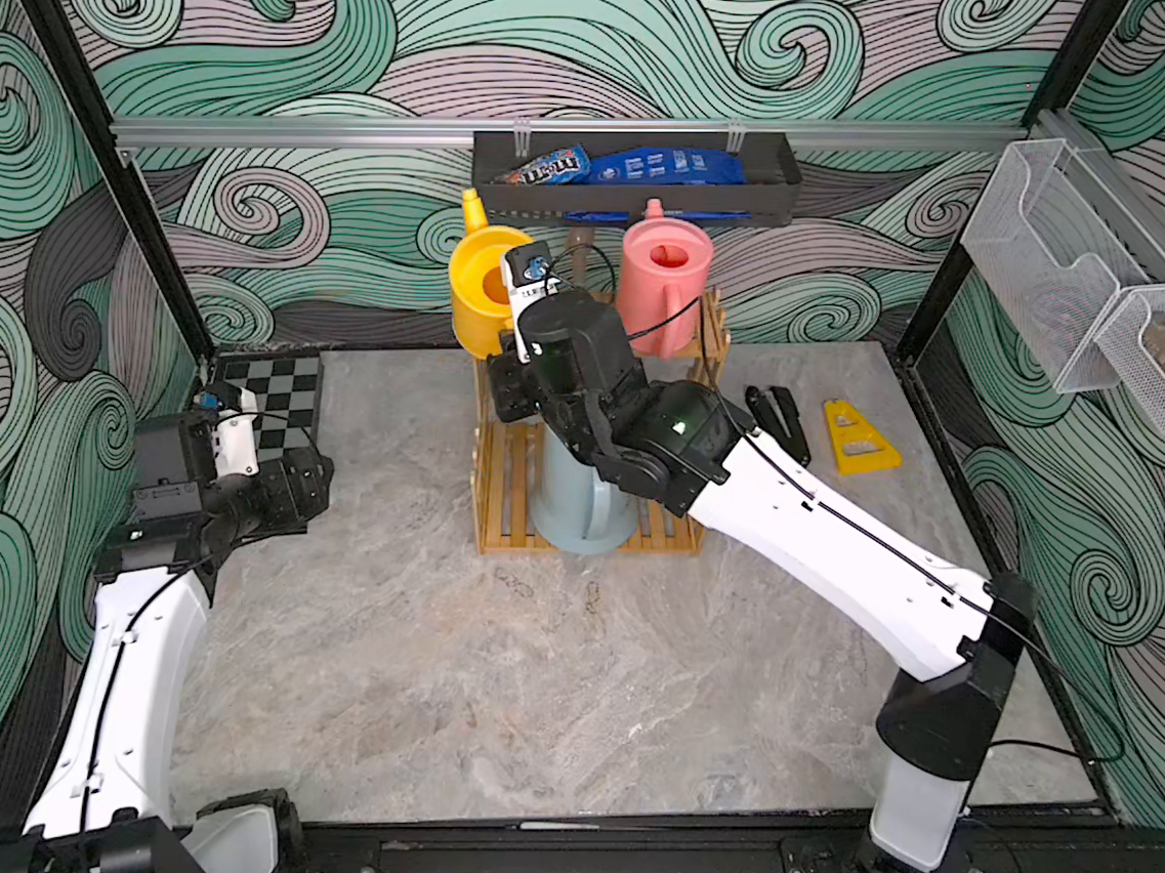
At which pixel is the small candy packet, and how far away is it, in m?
(564, 166), 0.934 m
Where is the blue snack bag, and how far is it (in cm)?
(636, 166), 94.3 cm
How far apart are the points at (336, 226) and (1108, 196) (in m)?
0.96
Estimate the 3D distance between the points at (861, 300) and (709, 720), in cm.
72.5
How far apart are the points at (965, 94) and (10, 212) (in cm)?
114.9
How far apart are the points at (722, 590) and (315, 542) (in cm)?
54.1
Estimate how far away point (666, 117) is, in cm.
97.0
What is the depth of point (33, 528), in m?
0.85
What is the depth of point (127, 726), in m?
0.44
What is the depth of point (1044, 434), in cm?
97.0
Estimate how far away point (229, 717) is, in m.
0.86
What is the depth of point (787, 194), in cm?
90.6
